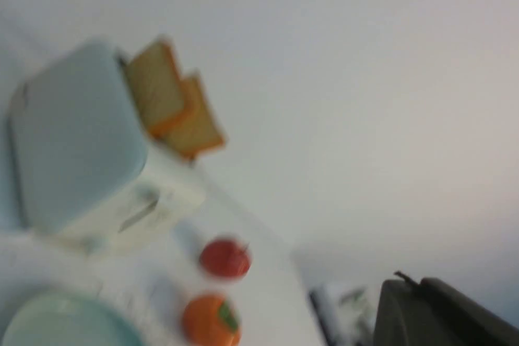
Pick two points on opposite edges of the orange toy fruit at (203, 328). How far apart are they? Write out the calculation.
Physical size ≈ 6.7 cm
Opposite edges: (186, 337), (235, 314)
Size in the image = √((235 - 186)² + (337 - 314)²) = 54 px
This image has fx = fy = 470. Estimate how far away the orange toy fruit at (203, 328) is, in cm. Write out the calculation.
Distance from the camera = focal length · physical size / size in the image = 470 · 6.7 / 54 = 58.3 cm
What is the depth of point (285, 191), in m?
1.087
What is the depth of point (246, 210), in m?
1.106
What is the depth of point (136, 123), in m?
0.445
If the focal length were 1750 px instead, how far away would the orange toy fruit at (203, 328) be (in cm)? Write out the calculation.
Distance from the camera = focal length · physical size / size in the image = 1750 · 6.7 / 54 = 217.1 cm
